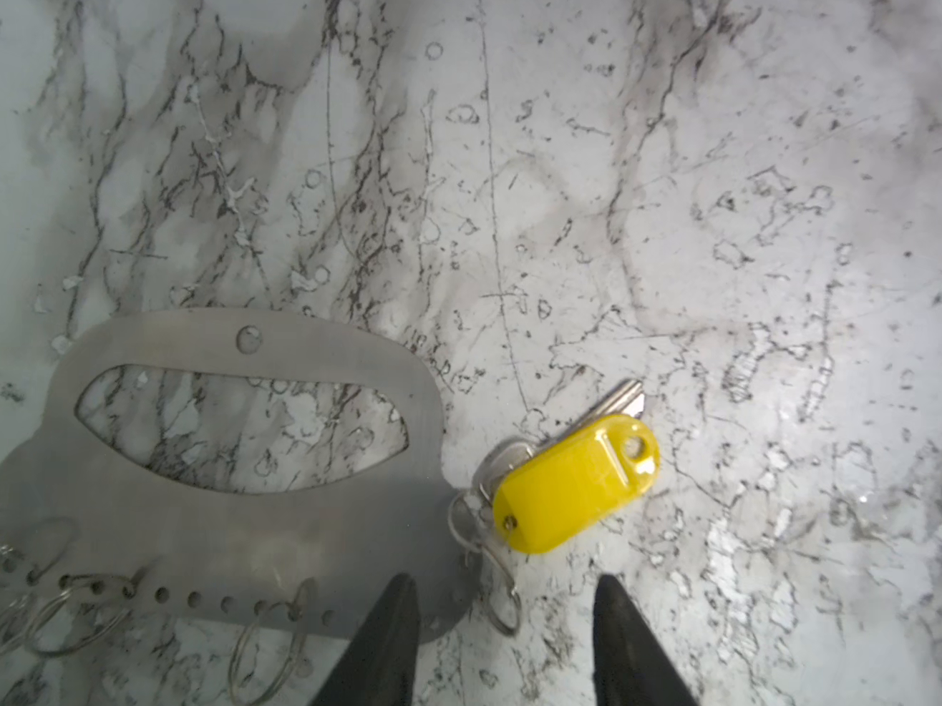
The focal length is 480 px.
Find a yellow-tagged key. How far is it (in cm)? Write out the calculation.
Position in the image: (591, 474)
Endpoints: (497, 531), (653, 435)
Apparent size = √((653 − 497)² + (531 − 435)²) = 183 px
True size ≈ 5.0 cm
Depth = focal length × true size / apparent size = 480 × 5.0 / 183 = 13.1 cm
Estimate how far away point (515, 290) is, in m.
0.142
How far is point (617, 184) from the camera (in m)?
0.144
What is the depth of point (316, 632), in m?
0.135
